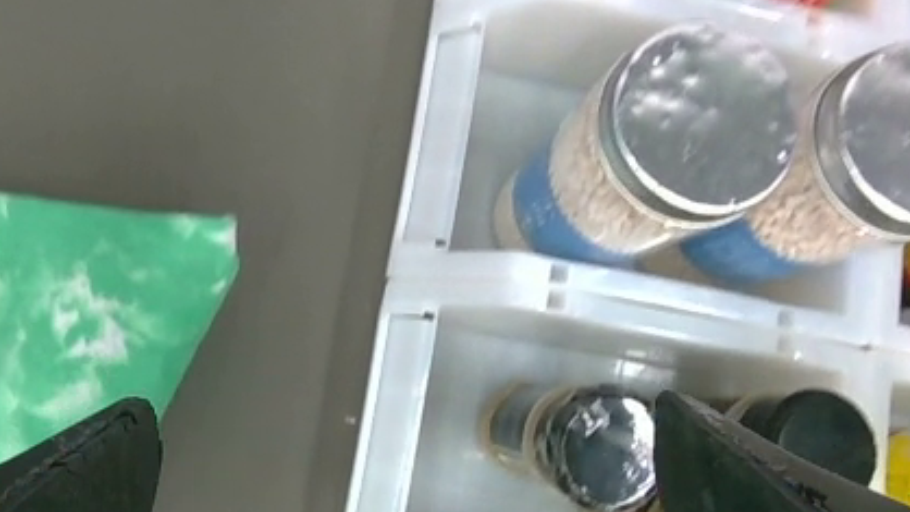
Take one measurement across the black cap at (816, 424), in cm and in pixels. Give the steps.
Actual size: about 4.0 cm
Edge pixels: (766, 399), (877, 455)
Apparent size = sqrt((877 - 766)^2 + (455 - 399)^2) = 124 px
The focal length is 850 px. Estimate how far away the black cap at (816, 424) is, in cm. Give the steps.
Depth = focal length * actual size / apparent size = 850 * 4.0 / 124 = 27.4 cm
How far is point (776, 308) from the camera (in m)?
0.315
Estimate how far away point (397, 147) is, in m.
0.386
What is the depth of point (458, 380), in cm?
37.2
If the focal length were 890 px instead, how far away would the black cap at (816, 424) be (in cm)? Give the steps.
Depth = focal length * actual size / apparent size = 890 * 4.0 / 124 = 28.7 cm
